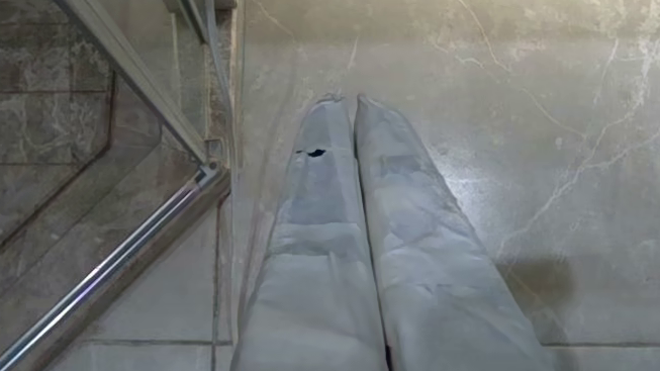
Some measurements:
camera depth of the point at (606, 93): 28.9 in
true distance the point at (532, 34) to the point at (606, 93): 4.1 in
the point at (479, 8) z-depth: 29.6 in
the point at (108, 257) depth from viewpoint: 25.5 in
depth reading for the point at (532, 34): 29.4 in
